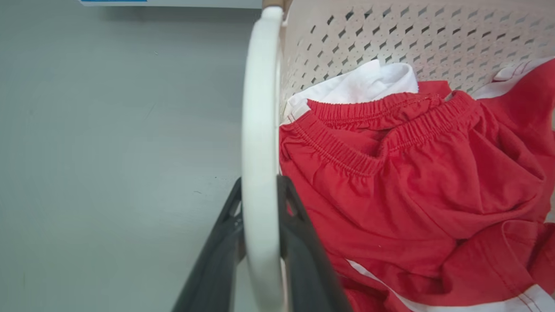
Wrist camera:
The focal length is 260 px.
estimated depth of the spot at column 474, row 19: 19 centimetres
depth at the spot at column 442, row 150: 19 centimetres
the spot at column 383, row 101 z distance from camera: 21 centimetres
proximity winner the spot at column 483, row 197 vs the spot at column 33, row 49: The spot at column 483, row 197
the spot at column 443, row 10 depth (from camera): 18 centimetres
depth of the spot at column 169, row 33: 26 centimetres
